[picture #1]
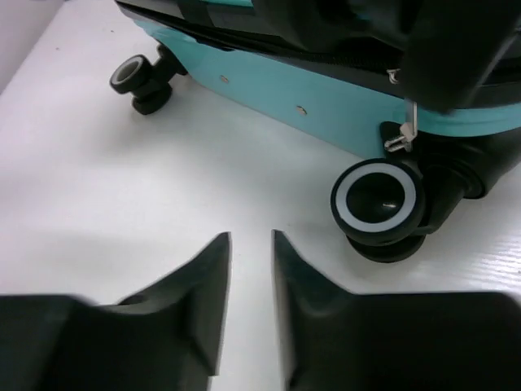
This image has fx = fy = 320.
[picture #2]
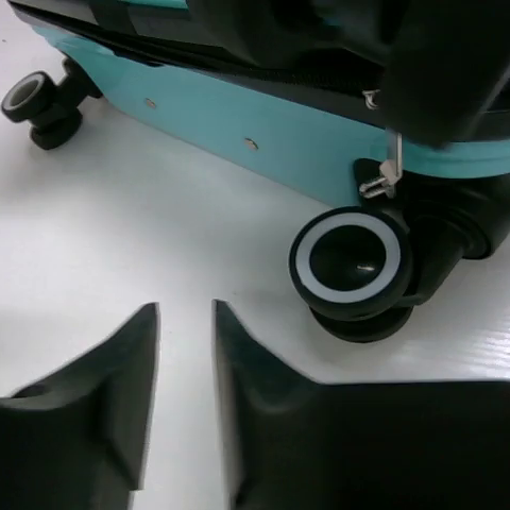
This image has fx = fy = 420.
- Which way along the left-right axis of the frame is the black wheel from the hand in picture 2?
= left
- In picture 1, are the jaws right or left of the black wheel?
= right
